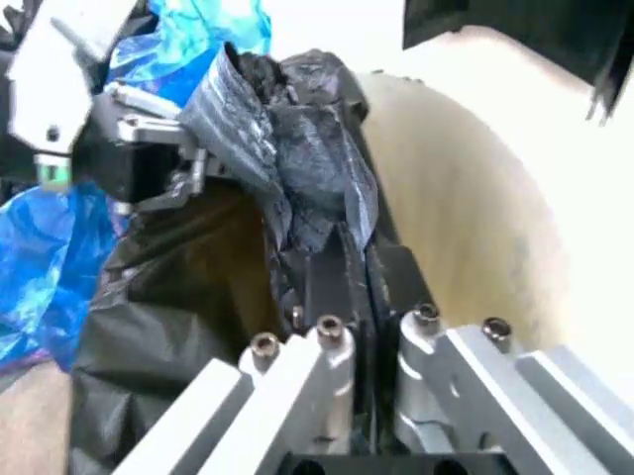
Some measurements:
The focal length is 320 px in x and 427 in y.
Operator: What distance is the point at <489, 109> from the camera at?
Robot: 38.6cm from the camera.
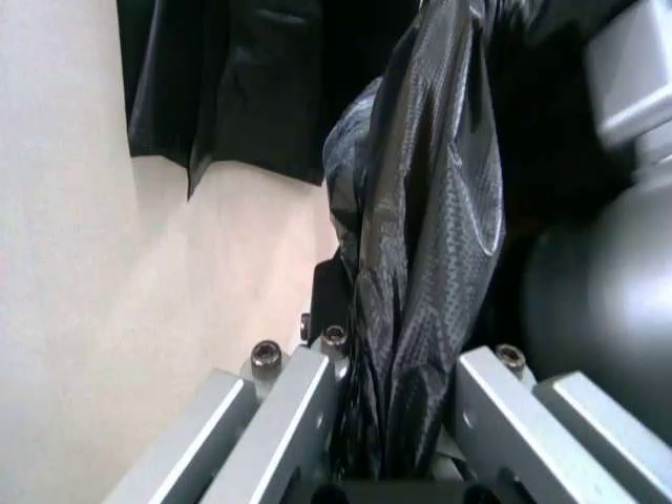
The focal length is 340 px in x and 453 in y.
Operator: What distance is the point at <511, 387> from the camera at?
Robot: 7.1cm from the camera.
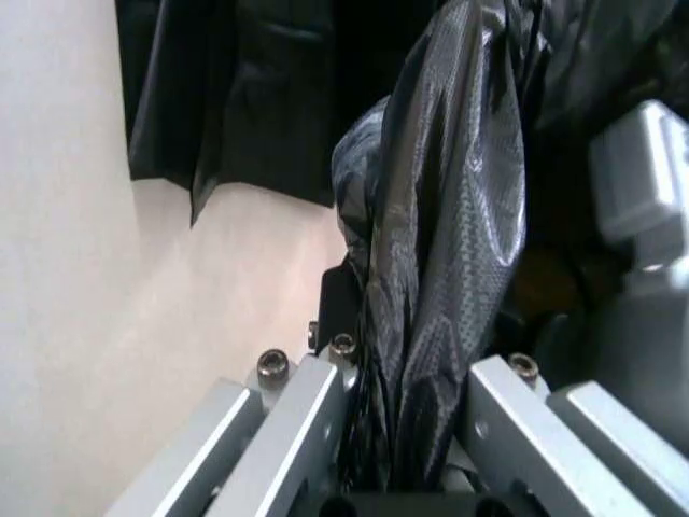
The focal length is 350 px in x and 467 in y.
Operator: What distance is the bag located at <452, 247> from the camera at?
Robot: 8.3cm from the camera.
